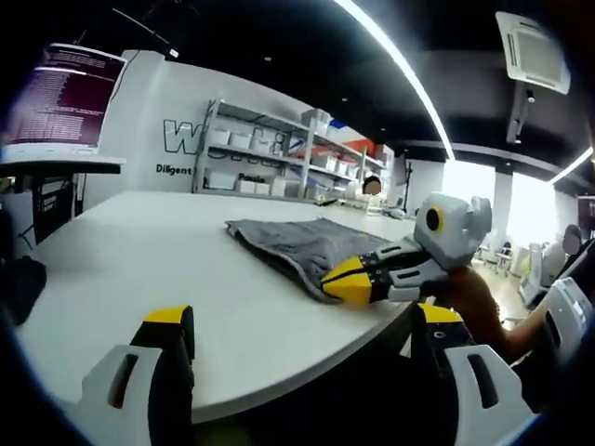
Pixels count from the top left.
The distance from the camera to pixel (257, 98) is two hundred seventy-six centimetres.
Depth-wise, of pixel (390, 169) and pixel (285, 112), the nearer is pixel (285, 112).
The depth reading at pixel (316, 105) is three hundred forty-seven centimetres.
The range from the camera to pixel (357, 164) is four hundred forty-eight centimetres.
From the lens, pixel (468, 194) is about four hundred twenty-seven centimetres away.
